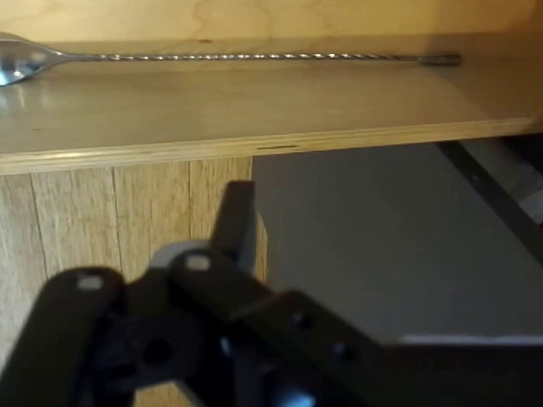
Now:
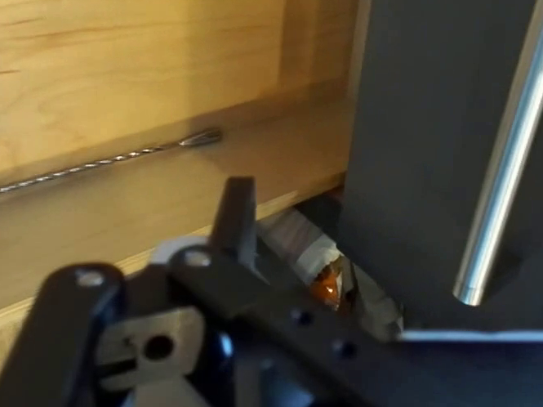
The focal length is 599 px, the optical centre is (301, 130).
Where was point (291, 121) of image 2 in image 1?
[537, 64]
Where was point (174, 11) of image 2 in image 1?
out of view
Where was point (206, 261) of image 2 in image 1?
on the gripper
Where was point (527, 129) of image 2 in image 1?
out of view
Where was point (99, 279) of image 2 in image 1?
on the gripper
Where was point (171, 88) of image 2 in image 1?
out of view
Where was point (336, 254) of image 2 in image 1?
out of view
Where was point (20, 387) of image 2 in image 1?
on the gripper
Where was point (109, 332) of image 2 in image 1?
on the gripper
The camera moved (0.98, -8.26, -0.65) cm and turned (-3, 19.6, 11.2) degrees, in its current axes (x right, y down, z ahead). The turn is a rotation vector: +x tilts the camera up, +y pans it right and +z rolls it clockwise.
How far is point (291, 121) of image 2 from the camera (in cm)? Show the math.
Match in image 1: (537, 64)
Lens distortion: small
With the camera's turn undone = (537, 64) rotated by (3, -19.6, -11.2) degrees = (304, 15)
Shift in y = 15 - 121 = -106 px
Pixels from centre = 15 - 130 = -115 px
Depth = (focal length * move down - pixels from centre * move ahead) / shift = (599 * (-8.26) - (-115) * (-0.65)) / (-106) = (-4947.74 - 74.75) / (-106) = -5022.49 / (-106) = 47.4 cm
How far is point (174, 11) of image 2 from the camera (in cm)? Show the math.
Match in image 1: out of view, so can't triangulate
Depth by eye ≈ 37.8 cm
